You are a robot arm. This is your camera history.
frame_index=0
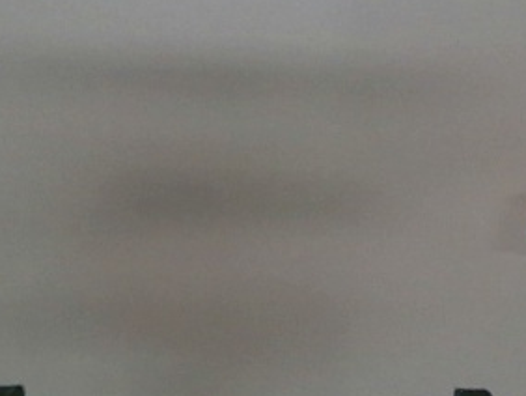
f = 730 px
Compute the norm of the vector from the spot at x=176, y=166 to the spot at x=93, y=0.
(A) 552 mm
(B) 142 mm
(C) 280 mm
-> B
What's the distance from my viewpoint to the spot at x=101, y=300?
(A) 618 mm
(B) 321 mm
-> A
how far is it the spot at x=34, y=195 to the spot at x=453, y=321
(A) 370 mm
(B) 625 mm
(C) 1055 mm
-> A
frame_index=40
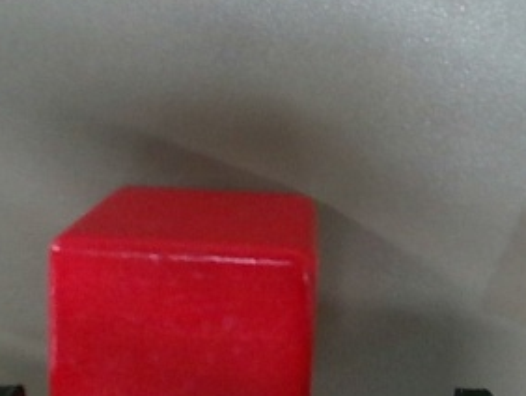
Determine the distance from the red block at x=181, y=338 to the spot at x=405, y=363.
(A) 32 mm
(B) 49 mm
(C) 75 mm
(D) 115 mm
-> C
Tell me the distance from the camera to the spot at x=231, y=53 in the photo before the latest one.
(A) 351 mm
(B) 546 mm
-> B
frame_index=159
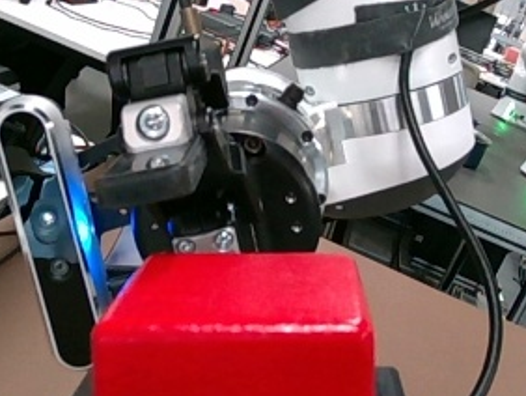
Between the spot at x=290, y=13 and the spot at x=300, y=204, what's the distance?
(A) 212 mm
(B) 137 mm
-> B
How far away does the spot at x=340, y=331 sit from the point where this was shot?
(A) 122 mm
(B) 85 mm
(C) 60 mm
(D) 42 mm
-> A
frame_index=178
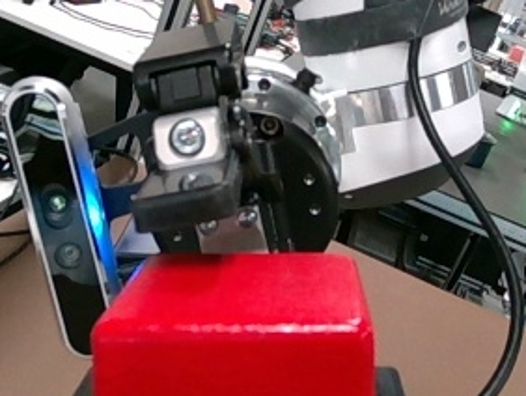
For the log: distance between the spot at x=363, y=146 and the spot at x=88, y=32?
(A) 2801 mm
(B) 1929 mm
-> B
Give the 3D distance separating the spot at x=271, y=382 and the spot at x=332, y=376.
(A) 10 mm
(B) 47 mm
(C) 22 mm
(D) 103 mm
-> A
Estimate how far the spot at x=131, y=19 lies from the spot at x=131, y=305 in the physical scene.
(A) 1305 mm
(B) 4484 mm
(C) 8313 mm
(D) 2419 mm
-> D
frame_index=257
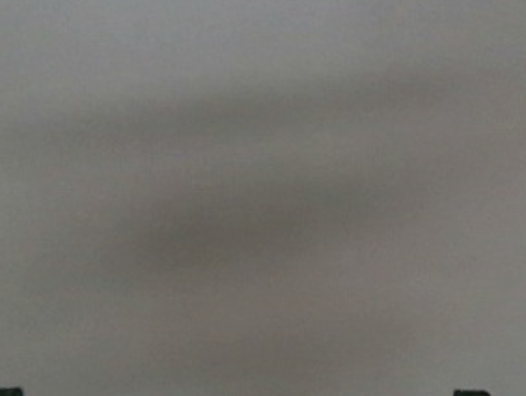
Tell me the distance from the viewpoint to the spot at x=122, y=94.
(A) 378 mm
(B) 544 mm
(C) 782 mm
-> B
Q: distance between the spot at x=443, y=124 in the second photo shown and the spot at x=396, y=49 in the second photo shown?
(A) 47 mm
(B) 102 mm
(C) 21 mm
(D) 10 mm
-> C
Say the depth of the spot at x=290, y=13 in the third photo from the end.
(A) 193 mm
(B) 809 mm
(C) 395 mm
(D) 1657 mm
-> C
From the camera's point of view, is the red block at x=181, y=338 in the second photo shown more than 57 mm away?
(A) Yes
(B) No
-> A
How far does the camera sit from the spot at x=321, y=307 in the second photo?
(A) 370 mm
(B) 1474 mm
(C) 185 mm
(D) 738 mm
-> C
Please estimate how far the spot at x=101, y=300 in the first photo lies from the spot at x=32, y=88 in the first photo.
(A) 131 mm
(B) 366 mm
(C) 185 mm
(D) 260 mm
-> C
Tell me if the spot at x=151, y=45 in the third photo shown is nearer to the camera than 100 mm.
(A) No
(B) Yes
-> A
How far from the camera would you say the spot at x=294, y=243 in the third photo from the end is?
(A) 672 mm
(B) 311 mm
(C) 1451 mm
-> B
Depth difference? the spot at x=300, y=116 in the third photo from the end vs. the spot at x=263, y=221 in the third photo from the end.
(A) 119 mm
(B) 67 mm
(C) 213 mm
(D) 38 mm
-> B
